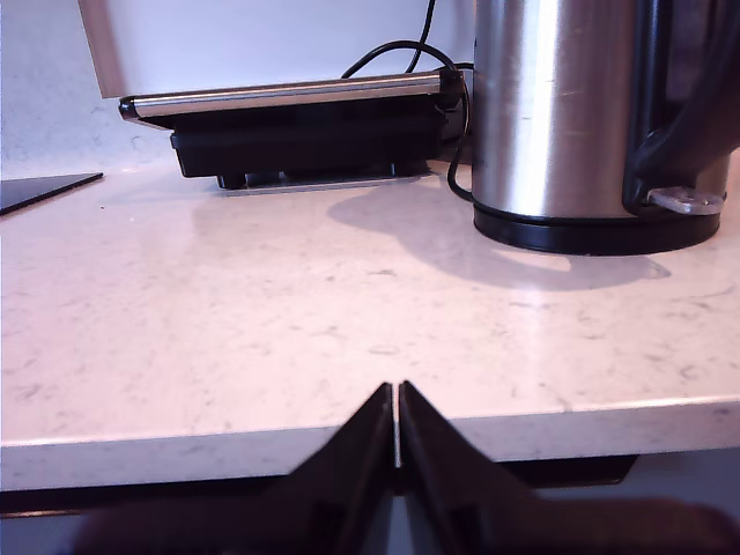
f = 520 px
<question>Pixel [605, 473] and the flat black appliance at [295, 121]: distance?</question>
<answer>About 42.0 centimetres</answer>
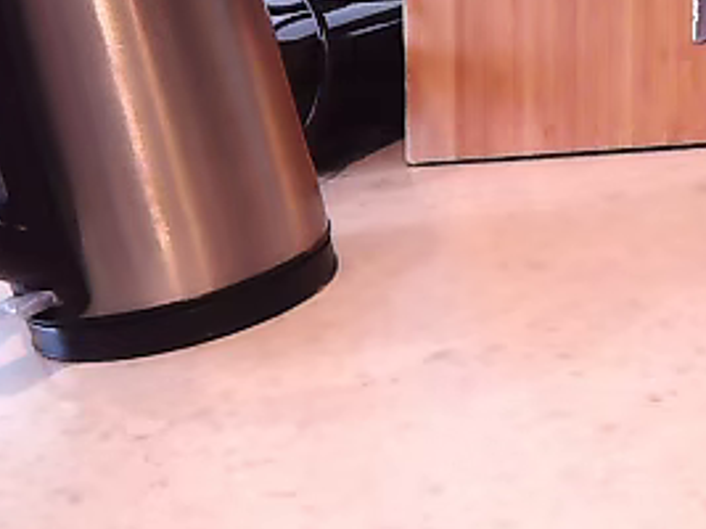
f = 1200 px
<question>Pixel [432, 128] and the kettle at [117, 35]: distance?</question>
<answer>About 31.1 centimetres</answer>
